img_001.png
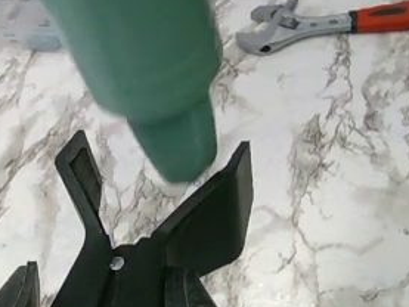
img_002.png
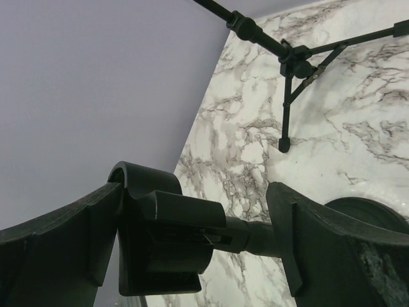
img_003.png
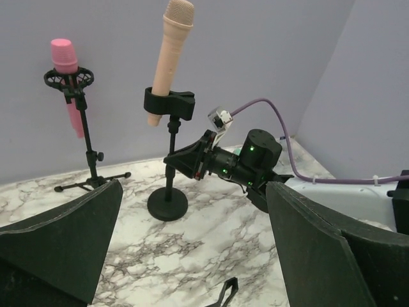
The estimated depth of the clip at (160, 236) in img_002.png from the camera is 11.7 cm.
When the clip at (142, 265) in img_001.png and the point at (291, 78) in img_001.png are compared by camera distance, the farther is the point at (291, 78) in img_001.png.
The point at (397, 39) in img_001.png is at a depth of 65.8 cm.
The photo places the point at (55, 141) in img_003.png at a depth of 65.4 cm.
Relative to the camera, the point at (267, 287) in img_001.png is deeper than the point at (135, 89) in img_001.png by 36.0 cm.
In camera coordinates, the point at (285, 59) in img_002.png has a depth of 31.0 cm.
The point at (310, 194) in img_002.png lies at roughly 31.4 cm from the camera.
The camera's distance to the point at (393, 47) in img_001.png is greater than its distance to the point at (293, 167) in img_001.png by 9.2 cm.
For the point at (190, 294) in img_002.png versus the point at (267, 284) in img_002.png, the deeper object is the point at (190, 294) in img_002.png.
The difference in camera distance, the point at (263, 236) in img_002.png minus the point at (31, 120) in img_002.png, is -38.3 cm.
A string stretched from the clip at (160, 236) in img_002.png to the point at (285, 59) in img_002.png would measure 27.6 cm.
